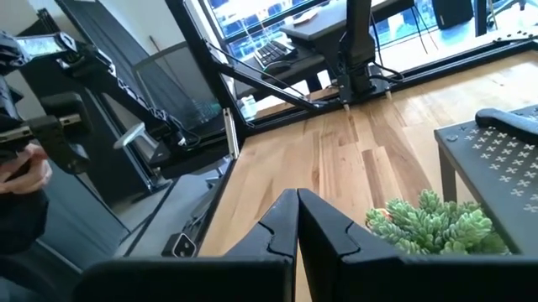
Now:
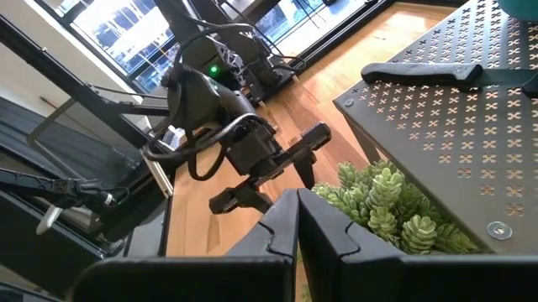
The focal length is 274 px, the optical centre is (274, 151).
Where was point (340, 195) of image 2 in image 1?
[421, 217]
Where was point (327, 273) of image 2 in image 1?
on the gripper
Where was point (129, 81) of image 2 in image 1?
[223, 44]
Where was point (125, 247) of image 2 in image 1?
[169, 187]
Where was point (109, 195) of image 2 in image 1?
[183, 138]
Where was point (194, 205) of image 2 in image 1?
[254, 175]
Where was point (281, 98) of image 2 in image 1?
[367, 108]
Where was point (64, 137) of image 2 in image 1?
[158, 76]
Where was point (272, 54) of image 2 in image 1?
[374, 62]
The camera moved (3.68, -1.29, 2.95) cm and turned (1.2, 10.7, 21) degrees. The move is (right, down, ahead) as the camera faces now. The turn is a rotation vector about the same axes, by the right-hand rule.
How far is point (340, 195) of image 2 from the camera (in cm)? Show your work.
Same point in image 1: (421, 217)
Lens distortion: small
Corrected for the turn = (421, 217) rotated by (-1.2, -10.7, -21) degrees = (375, 173)
Parallax in x = 375 - 340 = 35 px
Pixels from centre = 375 - 274 = 101 px
Depth = (focal length * move right - pixels from centre * move ahead) / parallax = (274 * 3.68 - 101 * 2.95) / 35 = (1008.32 - 297.95) / 35 = 710.37 / 35 = 20.3 cm
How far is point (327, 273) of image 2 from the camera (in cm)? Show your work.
Same point in image 1: it moves with the camera, so can't triangulate
Depth ~ 6.7 cm
